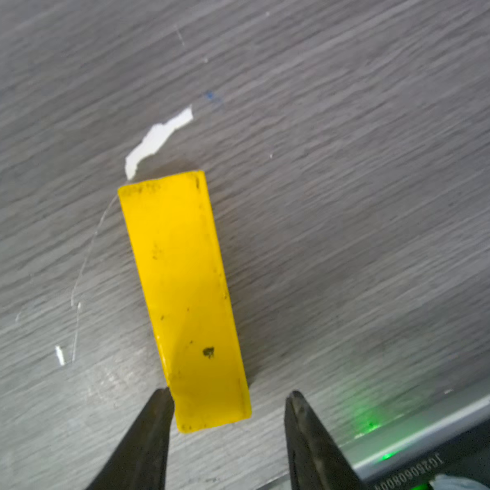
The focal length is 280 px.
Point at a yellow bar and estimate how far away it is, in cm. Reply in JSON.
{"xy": [167, 210], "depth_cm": 9.2}
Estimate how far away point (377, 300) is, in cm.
11.7
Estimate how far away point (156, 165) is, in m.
0.104
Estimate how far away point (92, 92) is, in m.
0.098
